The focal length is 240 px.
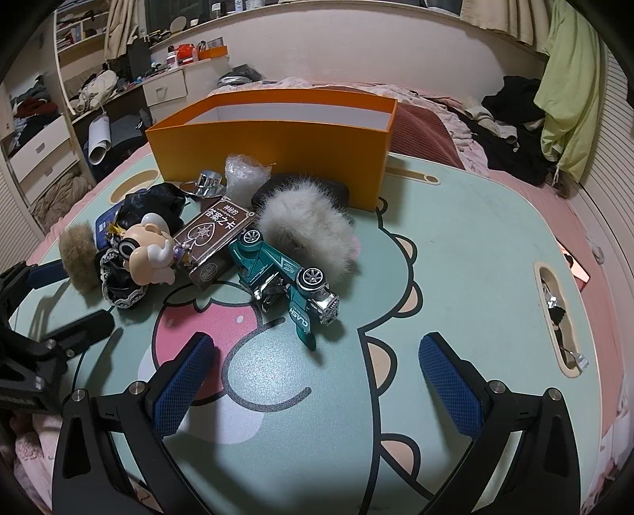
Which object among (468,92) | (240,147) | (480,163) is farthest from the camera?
(468,92)

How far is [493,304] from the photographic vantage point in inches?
4.92

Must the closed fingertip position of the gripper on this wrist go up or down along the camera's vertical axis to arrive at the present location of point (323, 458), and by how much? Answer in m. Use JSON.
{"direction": "down", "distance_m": 0.045}

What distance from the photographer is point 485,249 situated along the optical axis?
15.5 cm

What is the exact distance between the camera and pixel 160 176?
241 millimetres

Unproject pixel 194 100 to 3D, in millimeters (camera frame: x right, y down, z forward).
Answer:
(-663, -912, 1004)

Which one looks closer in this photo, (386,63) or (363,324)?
(363,324)

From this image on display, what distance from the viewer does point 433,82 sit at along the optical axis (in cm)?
89.5

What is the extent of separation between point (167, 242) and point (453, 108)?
131.9 centimetres

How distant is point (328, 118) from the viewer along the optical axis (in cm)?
24.4

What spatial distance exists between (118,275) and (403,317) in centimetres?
16.7

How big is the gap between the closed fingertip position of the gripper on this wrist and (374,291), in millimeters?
40

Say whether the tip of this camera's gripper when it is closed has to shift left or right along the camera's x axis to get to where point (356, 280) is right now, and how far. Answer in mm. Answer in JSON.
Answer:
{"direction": "right", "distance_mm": 23}

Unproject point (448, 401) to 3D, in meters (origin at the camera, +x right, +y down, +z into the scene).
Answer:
(0.053, 0.053, 0.074)

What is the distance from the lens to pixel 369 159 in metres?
0.16

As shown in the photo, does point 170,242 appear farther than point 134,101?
No

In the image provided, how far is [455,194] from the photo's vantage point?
20.4 cm

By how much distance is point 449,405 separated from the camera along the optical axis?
0.07 m

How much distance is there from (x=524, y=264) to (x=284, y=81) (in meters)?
0.92

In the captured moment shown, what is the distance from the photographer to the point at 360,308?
12.7cm

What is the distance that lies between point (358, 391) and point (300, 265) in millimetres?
69

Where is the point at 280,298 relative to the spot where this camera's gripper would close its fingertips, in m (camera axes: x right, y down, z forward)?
(-0.019, -0.018, 0.002)

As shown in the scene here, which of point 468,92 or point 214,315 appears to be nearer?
point 214,315

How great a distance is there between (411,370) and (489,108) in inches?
53.13

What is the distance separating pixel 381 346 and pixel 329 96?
25.9 cm

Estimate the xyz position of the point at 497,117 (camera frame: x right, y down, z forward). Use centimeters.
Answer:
(88.8, -71.9, 76.1)

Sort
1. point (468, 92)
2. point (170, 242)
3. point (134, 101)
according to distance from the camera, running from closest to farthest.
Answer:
point (170, 242) < point (468, 92) < point (134, 101)
